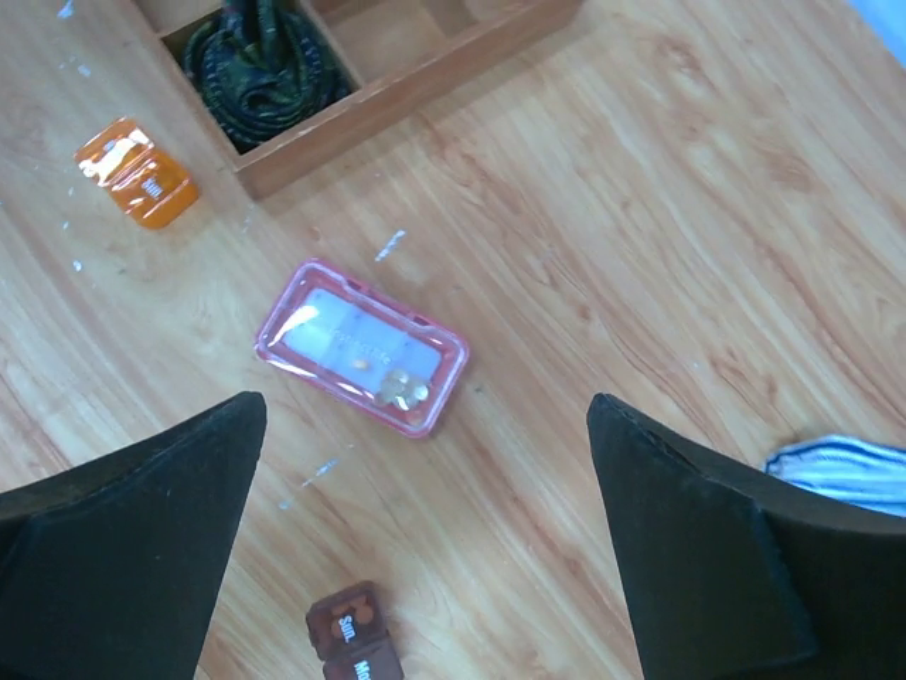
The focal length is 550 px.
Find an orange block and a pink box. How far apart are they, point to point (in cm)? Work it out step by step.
Orange block: at (138, 173), depth ≈ 31.5 cm
Pink box: at (361, 349), depth ≈ 33.5 cm
Offset in the image plane ≈ 16.2 cm
Depth offset = 33.5 - 31.5 = 2.0 cm
Straight-line distance = √(offset in the image plane² + depth offset²) = √(16.2² + 2.0²) = 16.3 cm
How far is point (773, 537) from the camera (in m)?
0.067
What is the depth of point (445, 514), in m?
0.335
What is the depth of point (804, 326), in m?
0.385
